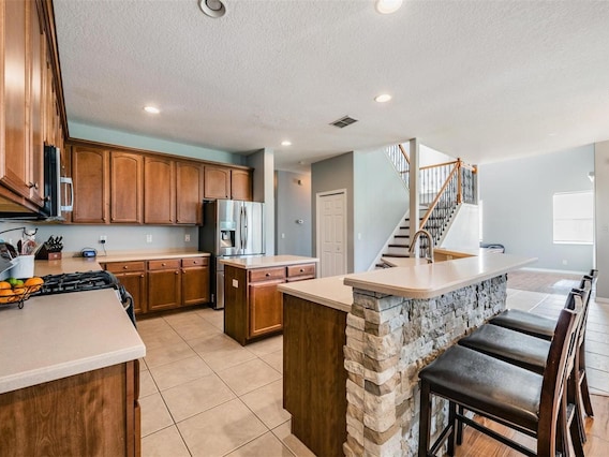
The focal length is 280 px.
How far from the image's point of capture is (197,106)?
322 cm

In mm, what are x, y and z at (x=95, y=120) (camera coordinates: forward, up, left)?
(3611, 1399, 2713)

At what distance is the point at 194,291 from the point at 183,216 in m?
1.18

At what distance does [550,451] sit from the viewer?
106 centimetres

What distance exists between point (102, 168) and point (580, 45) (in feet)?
16.7

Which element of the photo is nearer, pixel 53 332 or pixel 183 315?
pixel 53 332

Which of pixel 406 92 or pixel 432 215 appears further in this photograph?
pixel 432 215

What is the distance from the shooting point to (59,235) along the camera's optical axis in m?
3.71

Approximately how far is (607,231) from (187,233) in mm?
7015

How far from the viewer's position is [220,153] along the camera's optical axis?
16.8 ft

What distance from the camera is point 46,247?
344cm

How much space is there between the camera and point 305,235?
755 centimetres

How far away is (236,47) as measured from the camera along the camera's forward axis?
7.14 feet

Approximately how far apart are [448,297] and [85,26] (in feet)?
9.89

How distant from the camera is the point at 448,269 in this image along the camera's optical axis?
61.8 inches

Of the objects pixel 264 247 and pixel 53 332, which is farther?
pixel 264 247

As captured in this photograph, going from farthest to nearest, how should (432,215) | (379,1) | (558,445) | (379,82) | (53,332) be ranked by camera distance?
1. (432,215)
2. (379,82)
3. (379,1)
4. (558,445)
5. (53,332)

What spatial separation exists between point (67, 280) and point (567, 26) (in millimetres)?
3871

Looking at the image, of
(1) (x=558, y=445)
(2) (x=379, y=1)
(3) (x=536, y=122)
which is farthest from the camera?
(3) (x=536, y=122)

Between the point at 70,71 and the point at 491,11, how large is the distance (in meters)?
3.34

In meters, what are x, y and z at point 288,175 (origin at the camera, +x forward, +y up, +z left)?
(7.28, 1.37, 0.41)

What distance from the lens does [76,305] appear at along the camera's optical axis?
4.57 ft

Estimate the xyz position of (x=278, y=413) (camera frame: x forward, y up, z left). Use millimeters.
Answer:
(1962, -1285, 185)
